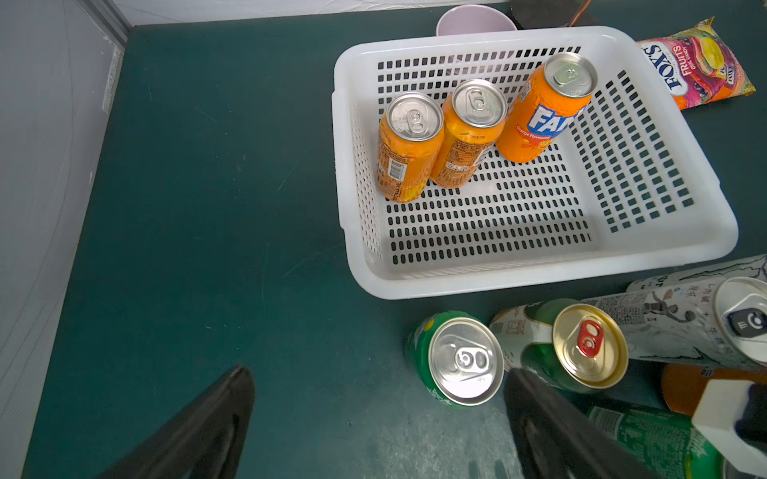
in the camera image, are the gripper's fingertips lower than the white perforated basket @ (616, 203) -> Yes.
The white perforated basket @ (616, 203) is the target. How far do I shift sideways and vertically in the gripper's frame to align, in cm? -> Shift 28.3 cm to the right and 2.9 cm down.
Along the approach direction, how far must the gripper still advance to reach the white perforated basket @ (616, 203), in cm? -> Around 23.6 cm forward.
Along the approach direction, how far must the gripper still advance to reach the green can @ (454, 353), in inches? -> About 2.9 in, forward only.
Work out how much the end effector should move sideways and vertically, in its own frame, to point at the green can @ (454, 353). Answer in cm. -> The in-plane displacement from the gripper axis to the green can @ (454, 353) amounts to 5.4 cm to the right and 7.3 cm down.
